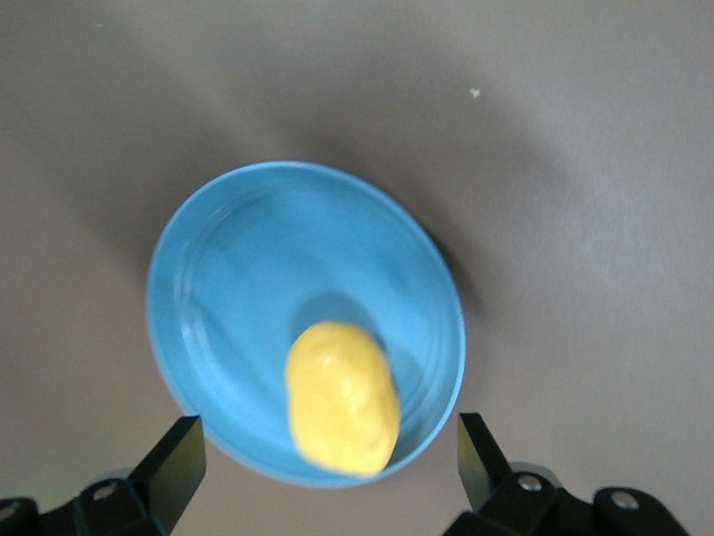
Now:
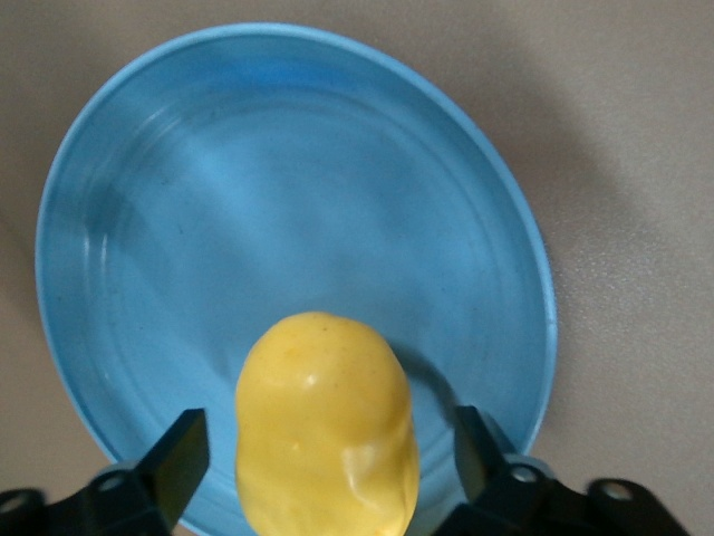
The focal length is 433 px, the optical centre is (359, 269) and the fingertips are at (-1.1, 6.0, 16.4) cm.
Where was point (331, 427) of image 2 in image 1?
[340, 384]
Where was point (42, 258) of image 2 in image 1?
[154, 310]
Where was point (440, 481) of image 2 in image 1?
[417, 418]
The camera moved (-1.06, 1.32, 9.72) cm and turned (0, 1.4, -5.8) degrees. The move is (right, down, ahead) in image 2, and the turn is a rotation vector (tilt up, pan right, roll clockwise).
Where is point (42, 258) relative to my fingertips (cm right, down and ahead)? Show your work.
Match in image 1: (154, 310)
Lens distortion: small
With the camera's turn undone = (154, 310) rotated by (0, -1.4, 5.8) degrees = (138, 289)
Parallax in x = 138 - 42 = 96 px
Pixels from centre = 138 - 359 = -221 px
Depth = (focal length * move right - pixels from centre * move ahead) / parallax = (433 * (-1.06) - (-221) * 9.72) / 96 = (-458.98 - (-2148.12)) / 96 = 1689.14 / 96 = 17.6 cm
Right of the camera = (x - centre x) * depth / focal length = (42 - 359) * 17.6 / 433 = -12.9 cm
Down from the camera = (y - centre y) * depth / focal length = (258 - 269) * 17.6 / 433 = -0.4 cm
Offset = (right, down, depth) - fingertips = (-12.9, -0.4, 17.6) - (-1.1, 6.0, 16.4) = (-11.8, -6.4, 1.2) cm
Between the fingers? no
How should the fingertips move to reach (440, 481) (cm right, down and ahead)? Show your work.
Match in image 1: (417, 418)
Lens distortion: small
With the camera's turn undone = (417, 418) rotated by (0, -1.4, 5.8) degrees = (391, 422)
Parallax in y = 422 - 481 = -59 px
Pixels from centre = 422 - 269 = 153 px
Depth = (focal length * move down - pixels from centre * move ahead) / parallax = (433 * 1.32 - 153 * 9.72) / (-59) = (571.56 - 1487.16) / (-59) = -915.6 / (-59) = 15.5 cm
Right of the camera = (x - centre x) * depth / focal length = (440 - 359) * 15.5 / 433 = 2.9 cm
Down from the camera = (y - centre y) * depth / focal length = (481 - 269) * 15.5 / 433 = 7.6 cm
Offset = (right, down, depth) - fingertips = (2.9, 7.6, 15.5) - (-1.1, 6.0, 16.4) = (4.0, 1.6, -0.9) cm
Between the fingers? maybe
